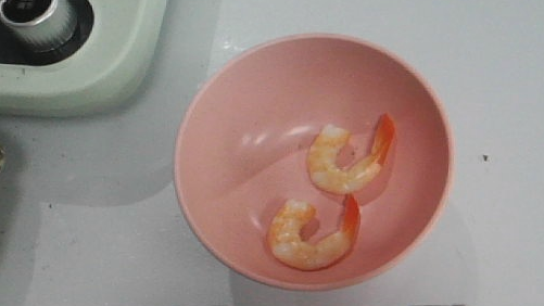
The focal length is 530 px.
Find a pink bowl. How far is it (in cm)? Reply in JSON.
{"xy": [251, 124], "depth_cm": 29.9}
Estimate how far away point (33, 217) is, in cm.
32.1
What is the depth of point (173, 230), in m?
0.313
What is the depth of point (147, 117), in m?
0.339
